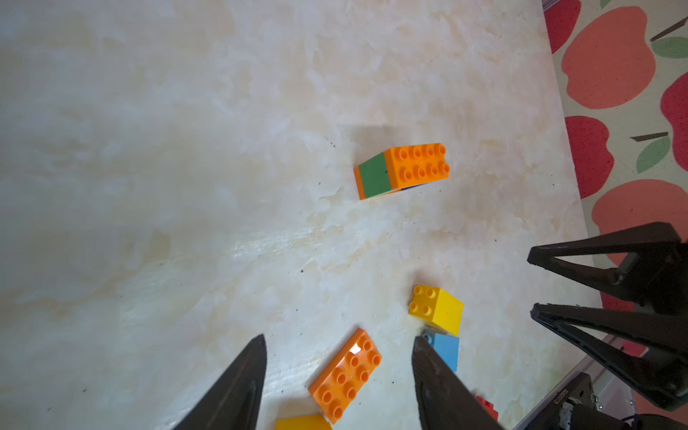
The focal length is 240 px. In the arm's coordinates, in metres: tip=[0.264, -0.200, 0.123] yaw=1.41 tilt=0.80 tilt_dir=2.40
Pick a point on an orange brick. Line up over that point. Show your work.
Orange brick: pixel (345, 375)
Where the gripper would land: (271, 301)
Gap right in the picture ≈ 0.059 m
Gap up in the picture ≈ -0.056 m
Picture right, in the arm's axes = (cos(yaw), sin(yaw)) = (cos(1.41), sin(1.41)) = (0.160, 0.987)
Picture up, in the arm's axes = (-sin(yaw), cos(yaw)) = (-0.987, 0.160)
Move = gap right * picture right + gap up * picture up = 0.059 * (0.160, 0.987) + (-0.056) * (-0.987, 0.160) = (0.065, 0.049) m
Target = tip + move = (0.264, -0.200) + (0.065, 0.049) = (0.329, -0.151) m
Distance to move = sqrt(0.065^2 + 0.049^2) = 0.081 m
Lined up already (within 0.02 m)? 0.081 >= 0.02, so no
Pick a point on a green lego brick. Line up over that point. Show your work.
Green lego brick: pixel (373, 169)
Where the gripper would land: (271, 301)
Gap right in the picture ≈ 0.078 m
Gap up in the picture ≈ 0.105 m
Picture right, in the arm's axes = (cos(yaw), sin(yaw)) = (cos(1.41), sin(1.41)) = (0.160, 0.987)
Picture up, in the arm's axes = (-sin(yaw), cos(yaw)) = (-0.987, 0.160)
Move = gap right * picture right + gap up * picture up = 0.078 * (0.160, 0.987) + 0.105 * (-0.987, 0.160) = (-0.091, 0.094) m
Target = tip + move = (0.264, -0.200) + (-0.091, 0.094) = (0.173, -0.106) m
Distance to move = sqrt((-0.091)^2 + 0.094^2) = 0.131 m
Lined up already (within 0.02 m)? 0.131 >= 0.02, so no
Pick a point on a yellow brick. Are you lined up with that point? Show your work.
Yellow brick: pixel (433, 306)
Where the gripper would land: (271, 301)
Gap right in the picture ≈ 0.148 m
Gap up in the picture ≈ -0.012 m
Picture right, in the arm's axes = (cos(yaw), sin(yaw)) = (cos(1.41), sin(1.41)) = (0.160, 0.987)
Picture up, in the arm's axes = (-sin(yaw), cos(yaw)) = (-0.987, 0.160)
Move = gap right * picture right + gap up * picture up = 0.148 * (0.160, 0.987) + (-0.012) * (-0.987, 0.160) = (0.036, 0.144) m
Target = tip + move = (0.264, -0.200) + (0.036, 0.144) = (0.300, -0.056) m
Distance to move = sqrt(0.036^2 + 0.144^2) = 0.148 m
Lined up (within 0.02 m)? 0.148 >= 0.02, so no
